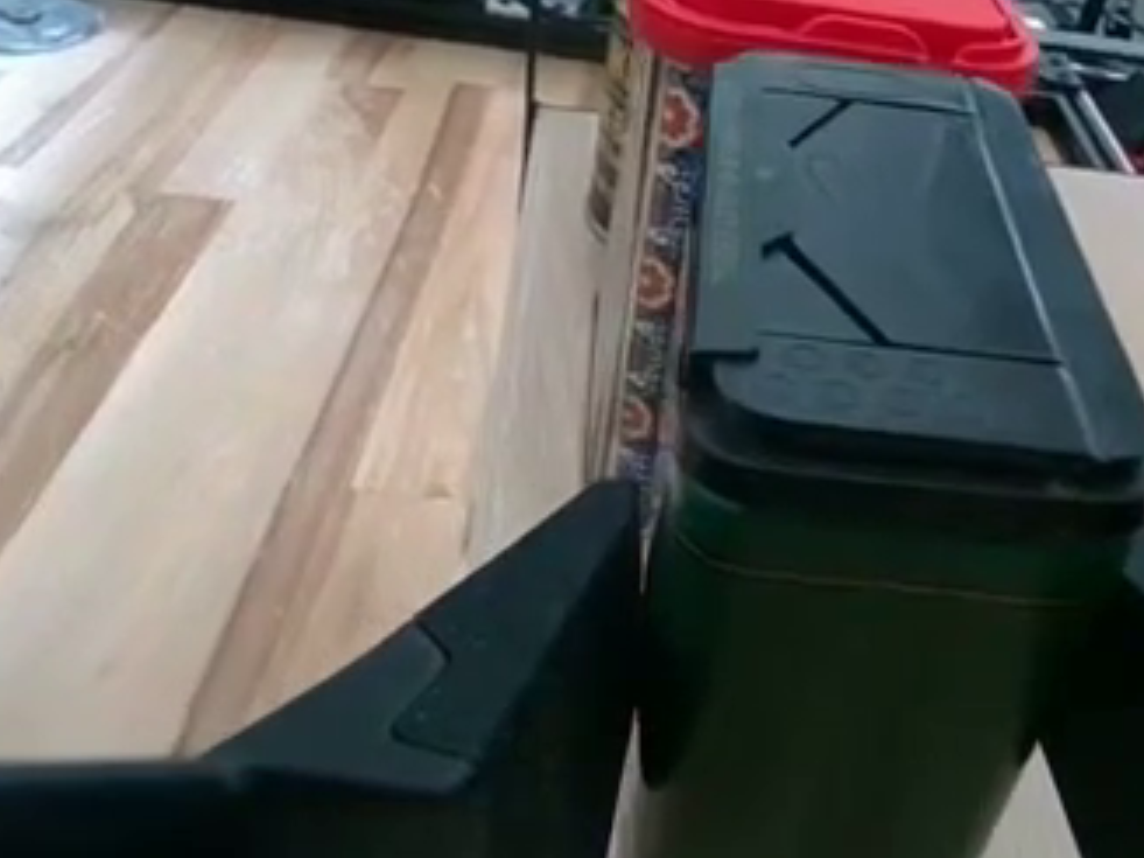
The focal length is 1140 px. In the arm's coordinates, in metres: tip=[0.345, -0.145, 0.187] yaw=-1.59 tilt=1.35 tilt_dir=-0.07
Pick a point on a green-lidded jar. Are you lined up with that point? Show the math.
Green-lidded jar: pixel (921, 464)
Spot straight below the gripper: (833, 524)
Offset right in the image ≈ -0.004 m
Offset up in the image ≈ -0.027 m (measured in the arm's xy plane; from this camera angle, the point appears above the landing spot)
Image right, in the arm's axes = (cos(yaw), sin(yaw)) = (cos(-1.59), sin(-1.59)) = (-0.019, -1.000)
Image up, in the arm's axes = (-sin(yaw), cos(yaw)) = (1.000, -0.019)
Move = offset right × image right + offset up × image up = -0.004 × (-0.019, -1.000) + (-0.027) × (1.000, -0.019) = (-0.027, 0.005) m
Target = tip + move = (0.345, -0.145) + (-0.027, 0.005) = (0.318, -0.140) m
Length of the move = √((-0.027)² + 0.005²) = 0.027 m
Lined up (within 0.02 m)? 0.027 ≥ 0.02, so no
